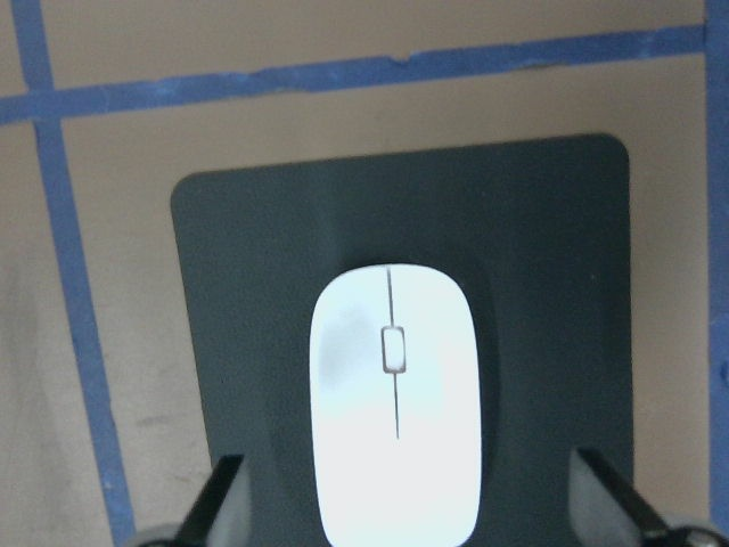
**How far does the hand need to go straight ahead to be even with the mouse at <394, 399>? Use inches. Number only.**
1.1

